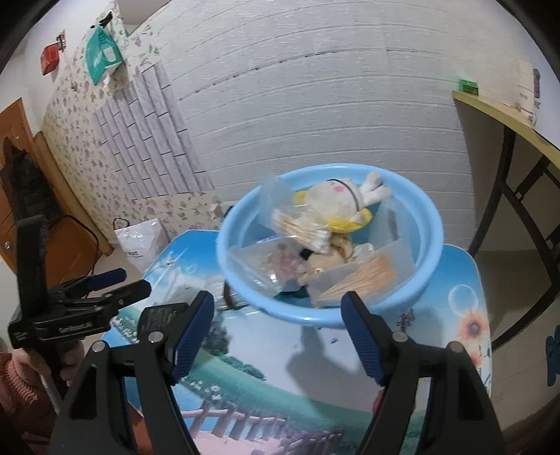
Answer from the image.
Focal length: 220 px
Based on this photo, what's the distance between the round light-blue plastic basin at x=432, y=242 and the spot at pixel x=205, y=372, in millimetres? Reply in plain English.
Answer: Looks like 282 millimetres.
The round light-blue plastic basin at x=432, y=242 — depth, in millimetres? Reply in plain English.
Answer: Its depth is about 160 millimetres.
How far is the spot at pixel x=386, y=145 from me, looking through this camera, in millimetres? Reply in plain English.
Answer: The depth is 540 millimetres.
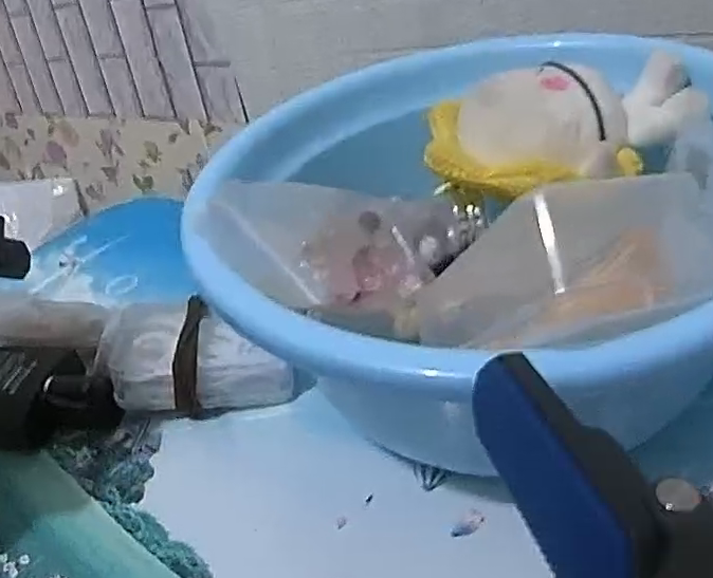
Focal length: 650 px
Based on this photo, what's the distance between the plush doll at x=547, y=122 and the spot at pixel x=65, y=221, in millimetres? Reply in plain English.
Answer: Looks like 1174 millimetres.
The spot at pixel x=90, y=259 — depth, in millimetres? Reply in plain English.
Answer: Its depth is about 426 millimetres.
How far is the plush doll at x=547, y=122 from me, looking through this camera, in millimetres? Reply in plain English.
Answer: The depth is 248 millimetres.
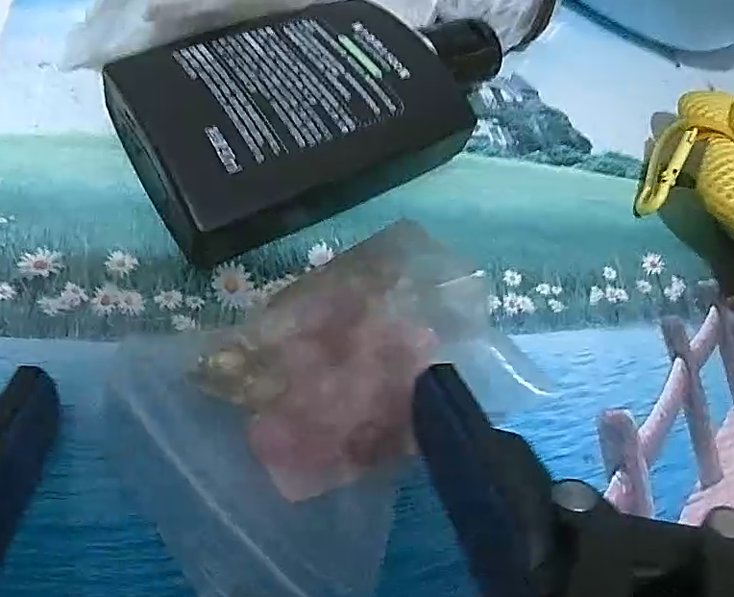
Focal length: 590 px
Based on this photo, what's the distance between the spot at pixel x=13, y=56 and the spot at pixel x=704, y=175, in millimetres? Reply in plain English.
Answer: Looks like 232 millimetres.
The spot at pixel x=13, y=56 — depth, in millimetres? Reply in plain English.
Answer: Its depth is about 151 millimetres.
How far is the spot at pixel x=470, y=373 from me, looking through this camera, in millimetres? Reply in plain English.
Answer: The depth is 146 millimetres.
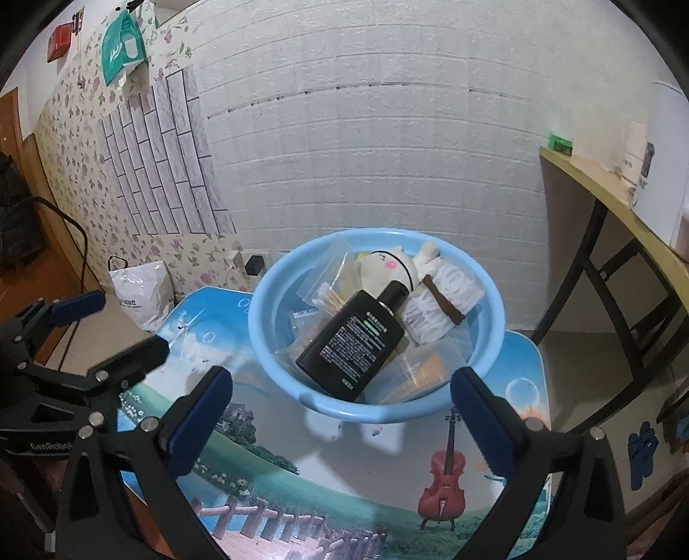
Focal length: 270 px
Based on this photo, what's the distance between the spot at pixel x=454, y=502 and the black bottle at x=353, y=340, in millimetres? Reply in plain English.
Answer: Looks like 186 millimetres.
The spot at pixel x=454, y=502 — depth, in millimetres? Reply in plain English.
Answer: Its depth is about 168 millimetres.
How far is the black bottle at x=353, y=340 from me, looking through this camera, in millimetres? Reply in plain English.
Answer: The depth is 218 millimetres.
